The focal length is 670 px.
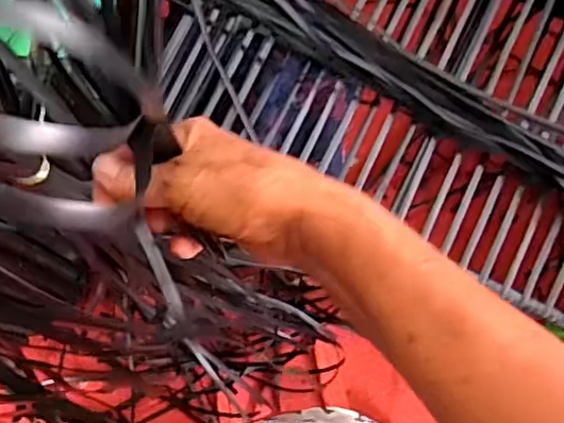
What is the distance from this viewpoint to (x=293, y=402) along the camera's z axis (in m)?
1.184

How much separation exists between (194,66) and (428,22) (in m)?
0.299

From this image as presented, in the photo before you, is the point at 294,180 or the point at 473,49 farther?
the point at 473,49

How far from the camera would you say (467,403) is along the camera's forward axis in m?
0.293

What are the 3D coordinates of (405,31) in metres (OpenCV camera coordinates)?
(0.154, -0.222, 0.875)

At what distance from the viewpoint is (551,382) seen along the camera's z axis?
27.9 cm

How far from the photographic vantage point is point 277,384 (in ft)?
3.903

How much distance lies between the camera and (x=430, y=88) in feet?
2.708

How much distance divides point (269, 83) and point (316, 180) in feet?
1.822

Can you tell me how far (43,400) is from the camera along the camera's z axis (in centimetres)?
39.9

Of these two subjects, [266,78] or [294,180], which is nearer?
[294,180]

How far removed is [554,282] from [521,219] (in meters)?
0.081

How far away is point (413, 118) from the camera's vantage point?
0.826 metres

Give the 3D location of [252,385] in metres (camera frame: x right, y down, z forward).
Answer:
(-0.053, 0.313, 1.178)

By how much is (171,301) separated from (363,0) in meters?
0.600

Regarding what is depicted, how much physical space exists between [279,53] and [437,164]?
238 millimetres

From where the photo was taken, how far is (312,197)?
31.4 cm

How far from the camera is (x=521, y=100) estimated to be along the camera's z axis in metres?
0.853

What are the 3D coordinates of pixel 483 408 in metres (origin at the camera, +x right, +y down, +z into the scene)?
(0.087, 0.086, 0.289)

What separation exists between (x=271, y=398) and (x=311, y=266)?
91.2 centimetres
